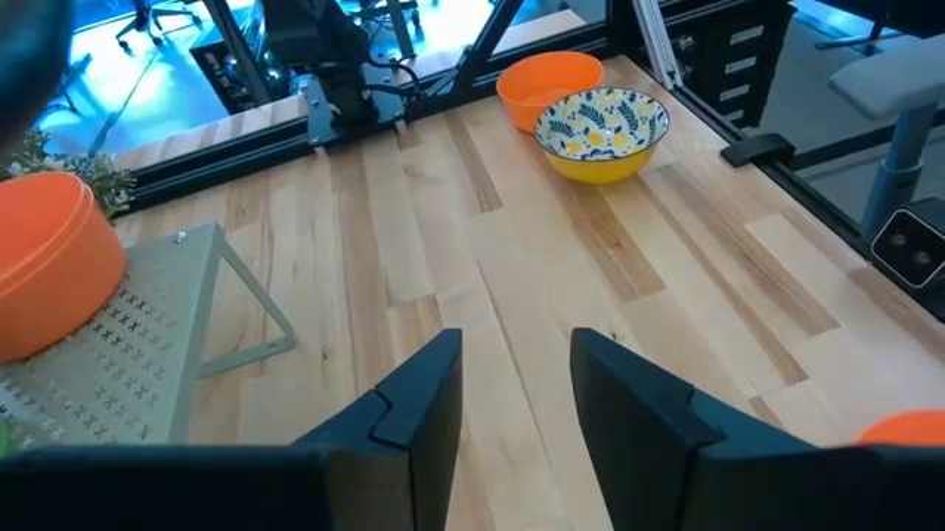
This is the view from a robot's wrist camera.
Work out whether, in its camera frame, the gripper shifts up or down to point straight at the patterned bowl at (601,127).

In the picture, up.

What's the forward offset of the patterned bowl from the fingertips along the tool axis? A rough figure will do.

412 millimeters from the fingertips.

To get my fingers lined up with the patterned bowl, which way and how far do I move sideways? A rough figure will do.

117 millimeters right, approximately.

